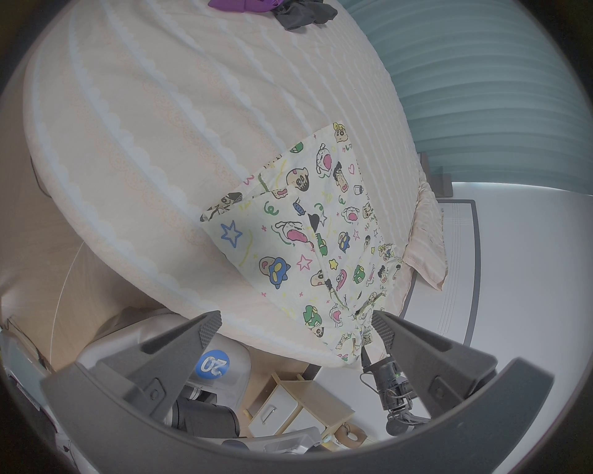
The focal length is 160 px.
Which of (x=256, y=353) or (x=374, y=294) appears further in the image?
(x=256, y=353)

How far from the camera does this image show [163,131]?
4.67 inches

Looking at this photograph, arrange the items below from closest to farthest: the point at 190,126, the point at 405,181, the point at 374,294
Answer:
1. the point at 190,126
2. the point at 374,294
3. the point at 405,181

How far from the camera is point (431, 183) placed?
1.233 m

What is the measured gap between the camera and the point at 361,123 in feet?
1.211

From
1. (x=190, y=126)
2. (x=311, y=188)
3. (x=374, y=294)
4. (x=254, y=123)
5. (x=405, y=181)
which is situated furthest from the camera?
(x=405, y=181)

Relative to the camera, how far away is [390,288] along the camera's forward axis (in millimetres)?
474

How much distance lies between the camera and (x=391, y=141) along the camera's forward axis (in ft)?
1.770

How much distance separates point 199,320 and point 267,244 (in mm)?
138

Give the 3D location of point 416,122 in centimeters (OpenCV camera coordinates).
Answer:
(104.2, -99.4, 97.9)

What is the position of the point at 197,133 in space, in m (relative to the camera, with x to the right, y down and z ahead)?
(-0.111, -0.118, 0.143)

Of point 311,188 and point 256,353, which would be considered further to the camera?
point 256,353

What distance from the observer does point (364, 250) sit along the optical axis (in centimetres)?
38.4

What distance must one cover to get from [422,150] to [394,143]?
110.9cm

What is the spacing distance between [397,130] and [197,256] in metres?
0.930

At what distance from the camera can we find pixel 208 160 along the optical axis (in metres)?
0.156

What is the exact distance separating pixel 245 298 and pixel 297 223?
0.127m

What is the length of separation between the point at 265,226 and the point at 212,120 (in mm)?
148

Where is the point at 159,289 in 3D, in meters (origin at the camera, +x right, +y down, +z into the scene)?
(-0.151, 0.059, 0.139)

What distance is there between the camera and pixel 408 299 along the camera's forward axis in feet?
2.762

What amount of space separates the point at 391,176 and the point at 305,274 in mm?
520

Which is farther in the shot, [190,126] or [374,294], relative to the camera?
[374,294]

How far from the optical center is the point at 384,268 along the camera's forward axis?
46.8 centimetres
